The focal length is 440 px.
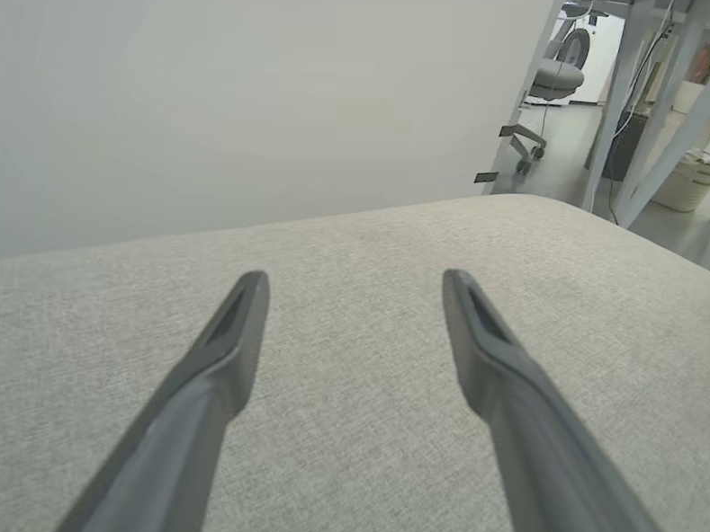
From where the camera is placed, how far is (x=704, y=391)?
28.1 centimetres

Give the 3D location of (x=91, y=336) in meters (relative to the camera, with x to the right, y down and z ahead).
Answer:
(-0.133, 0.036, 0.214)

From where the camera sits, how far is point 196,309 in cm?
24.6

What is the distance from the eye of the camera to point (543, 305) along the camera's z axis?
324 millimetres

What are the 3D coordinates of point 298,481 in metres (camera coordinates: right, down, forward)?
(-0.022, 0.084, 0.172)

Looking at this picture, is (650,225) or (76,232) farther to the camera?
(650,225)

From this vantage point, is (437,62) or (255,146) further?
(437,62)

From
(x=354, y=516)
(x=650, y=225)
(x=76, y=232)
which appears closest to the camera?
(x=354, y=516)

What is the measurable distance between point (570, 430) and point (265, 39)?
1.749 feet

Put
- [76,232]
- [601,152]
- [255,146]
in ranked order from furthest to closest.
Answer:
[601,152]
[255,146]
[76,232]

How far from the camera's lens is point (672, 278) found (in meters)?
0.430

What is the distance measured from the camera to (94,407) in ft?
0.593

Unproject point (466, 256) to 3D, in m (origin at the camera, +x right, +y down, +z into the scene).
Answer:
(0.093, -0.008, 0.373)

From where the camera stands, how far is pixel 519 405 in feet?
0.236

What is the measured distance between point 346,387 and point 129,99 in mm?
409

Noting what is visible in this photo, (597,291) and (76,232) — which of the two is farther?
(76,232)

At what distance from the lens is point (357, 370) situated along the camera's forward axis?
230 millimetres

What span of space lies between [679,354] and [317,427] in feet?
0.882

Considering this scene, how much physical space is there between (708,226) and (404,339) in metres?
2.213

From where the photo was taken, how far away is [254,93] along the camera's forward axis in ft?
1.711

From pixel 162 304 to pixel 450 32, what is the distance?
58.5 centimetres

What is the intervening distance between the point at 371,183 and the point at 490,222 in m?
0.285

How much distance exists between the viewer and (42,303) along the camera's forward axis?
230 millimetres
